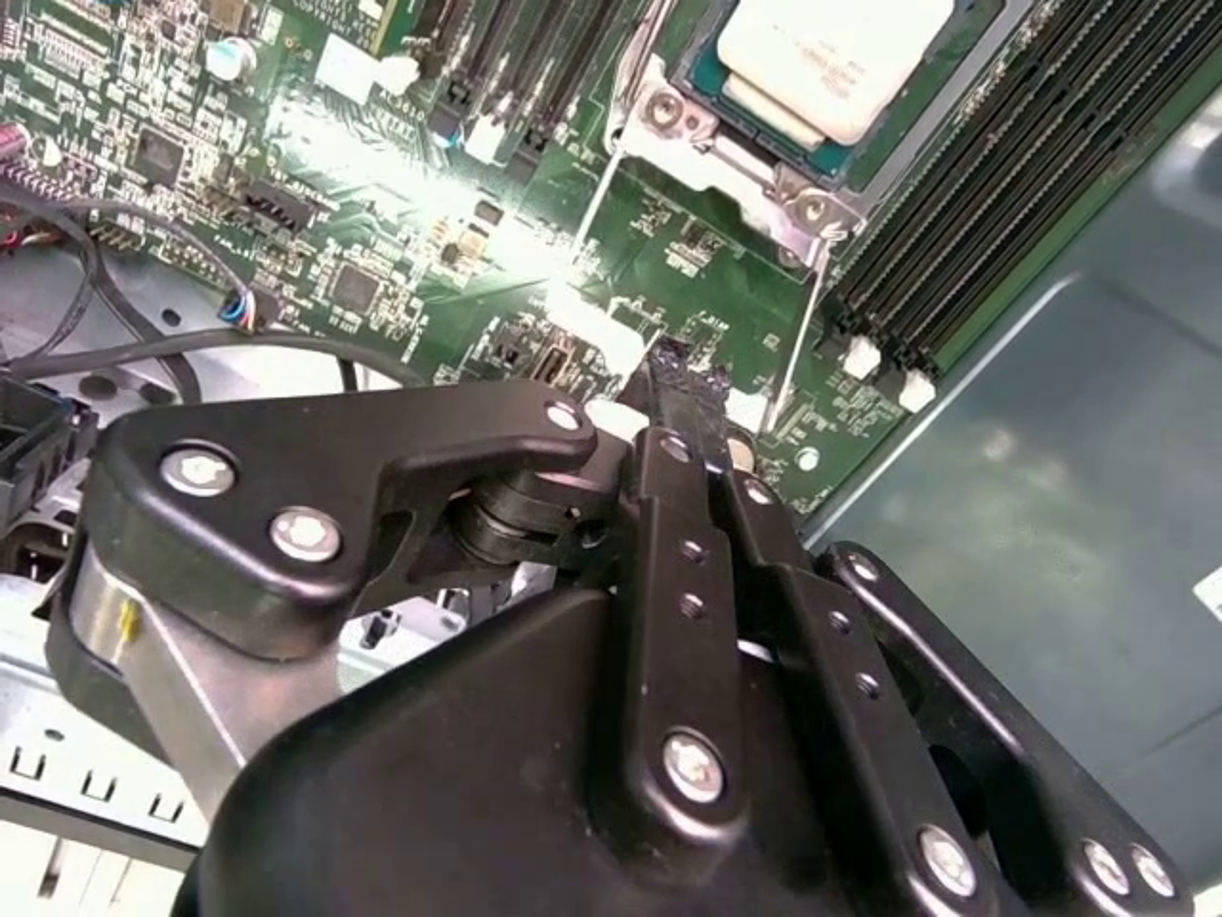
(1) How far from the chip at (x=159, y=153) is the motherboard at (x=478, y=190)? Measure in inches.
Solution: I get 3.3 inches.
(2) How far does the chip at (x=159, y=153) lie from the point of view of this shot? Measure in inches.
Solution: I'd estimate 7.8 inches.
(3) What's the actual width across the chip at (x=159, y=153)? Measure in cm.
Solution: It's about 1.2 centimeters across.
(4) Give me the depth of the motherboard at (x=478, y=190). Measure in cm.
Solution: Roughly 20.1 centimeters.
